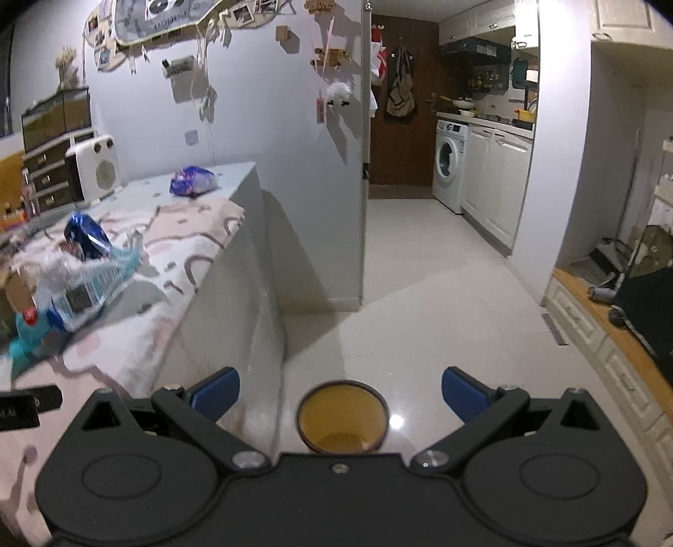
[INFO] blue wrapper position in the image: (86, 240)
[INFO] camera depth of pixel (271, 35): 82.7 cm
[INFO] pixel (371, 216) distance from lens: 258.6 cm
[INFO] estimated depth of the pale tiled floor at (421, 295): 165.3 cm
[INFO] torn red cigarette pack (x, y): not found
